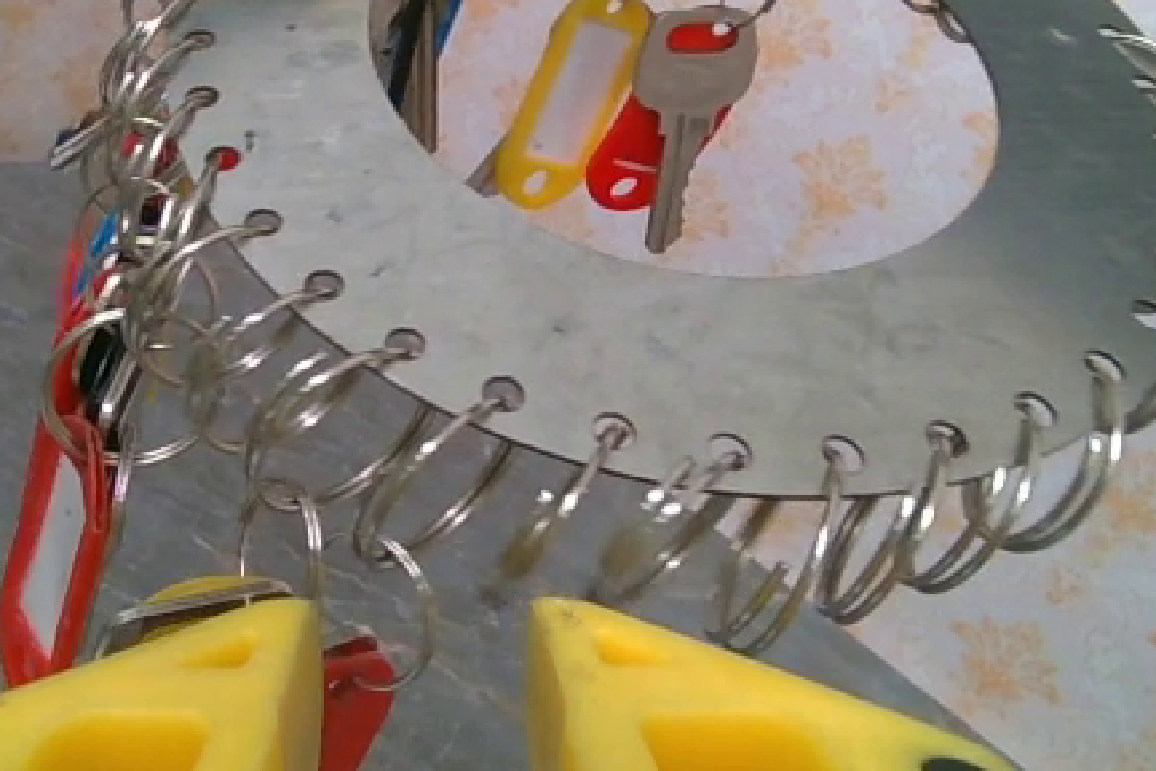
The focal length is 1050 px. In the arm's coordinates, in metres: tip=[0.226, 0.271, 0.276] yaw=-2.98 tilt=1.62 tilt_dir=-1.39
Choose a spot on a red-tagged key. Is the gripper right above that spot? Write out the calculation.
Red-tagged key: at (60, 544)
Where the gripper would land: below the picture
Gap right in the picture ≈ -0.039 m
Gap up in the picture ≈ 0.040 m
Picture right, in the arm's axes = (cos(yaw), sin(yaw)) = (cos(-2.98), sin(-2.98)) = (-0.987, -0.161)
Picture up, in the arm's axes = (-sin(yaw), cos(yaw)) = (0.161, -0.987)
Move = gap right × picture right + gap up × picture up = -0.039 × (-0.987, -0.161) + 0.040 × (0.161, -0.987) = (0.045, -0.033) m
Goal = tip + move = (0.226, 0.271) + (0.045, -0.033) = (0.271, 0.238) m
Length of the move = √(0.045² + (-0.033)²) = 0.056 m
Lined up (within 0.02 m)? 0.056 ≥ 0.02, so no
